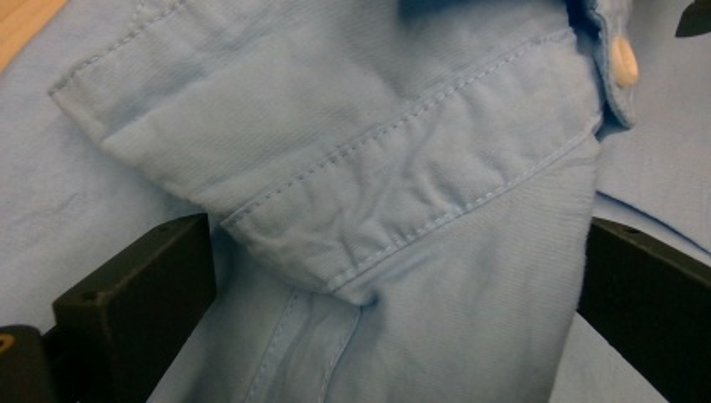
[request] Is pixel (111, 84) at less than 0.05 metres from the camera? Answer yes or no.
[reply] no
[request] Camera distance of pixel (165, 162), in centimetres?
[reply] Estimated at 7.5 centimetres.
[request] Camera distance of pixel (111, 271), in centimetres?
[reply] Pixel (111, 271) sits about 6.1 centimetres away.
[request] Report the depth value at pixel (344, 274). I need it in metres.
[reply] Roughly 0.074 metres from the viewpoint.
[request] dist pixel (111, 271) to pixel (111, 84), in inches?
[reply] I'd say 1.6 inches.
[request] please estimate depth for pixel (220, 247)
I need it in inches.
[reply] 3.7 inches, roughly.
